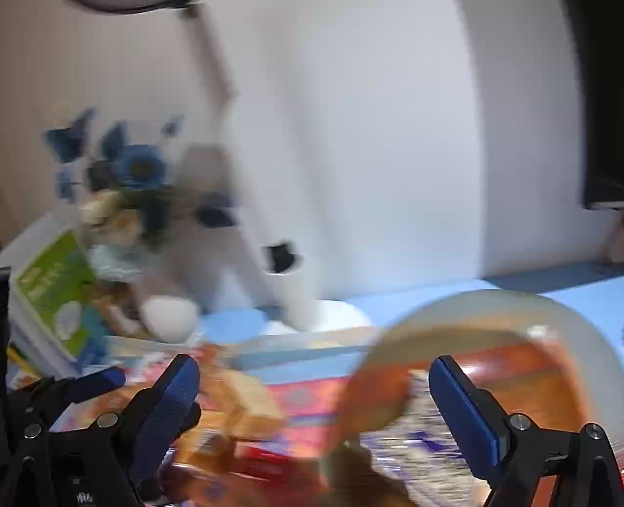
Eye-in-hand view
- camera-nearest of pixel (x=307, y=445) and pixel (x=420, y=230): Pixel (x=307, y=445)
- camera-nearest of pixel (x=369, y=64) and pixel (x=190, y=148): Pixel (x=369, y=64)
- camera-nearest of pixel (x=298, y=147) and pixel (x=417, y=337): Pixel (x=417, y=337)
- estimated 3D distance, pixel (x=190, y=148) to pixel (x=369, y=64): 9.3 inches
